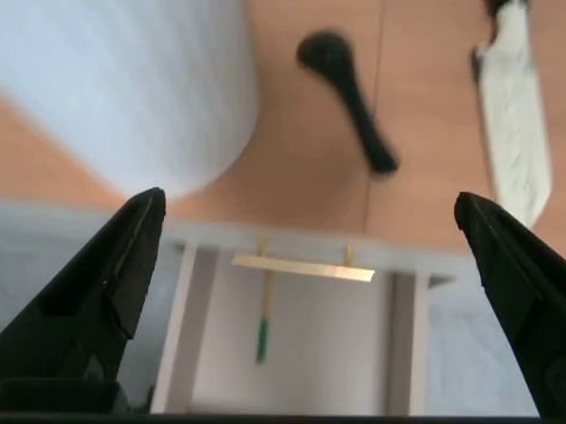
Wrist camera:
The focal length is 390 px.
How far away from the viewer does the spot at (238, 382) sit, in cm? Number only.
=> 65.3
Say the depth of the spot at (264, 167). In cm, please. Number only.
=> 33.7
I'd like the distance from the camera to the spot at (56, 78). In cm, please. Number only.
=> 16.9
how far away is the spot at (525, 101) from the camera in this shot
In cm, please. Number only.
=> 34.7
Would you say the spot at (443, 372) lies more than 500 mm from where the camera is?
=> Yes.
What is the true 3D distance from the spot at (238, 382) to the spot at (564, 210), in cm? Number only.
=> 54.1
